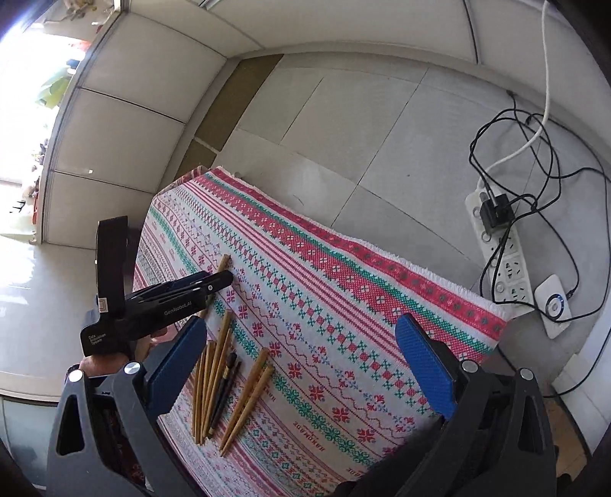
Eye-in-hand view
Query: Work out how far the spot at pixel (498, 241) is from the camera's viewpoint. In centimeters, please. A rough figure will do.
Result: Around 26 centimeters.
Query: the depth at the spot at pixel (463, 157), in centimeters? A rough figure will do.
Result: Around 33 centimeters.
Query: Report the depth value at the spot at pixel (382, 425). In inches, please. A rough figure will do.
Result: 5 inches.
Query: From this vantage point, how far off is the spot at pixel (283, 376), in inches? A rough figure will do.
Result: Looks like 8 inches.
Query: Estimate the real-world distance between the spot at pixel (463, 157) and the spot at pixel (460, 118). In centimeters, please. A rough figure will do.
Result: Estimated: 9 centimeters.
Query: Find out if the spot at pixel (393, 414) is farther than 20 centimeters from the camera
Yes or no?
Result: no
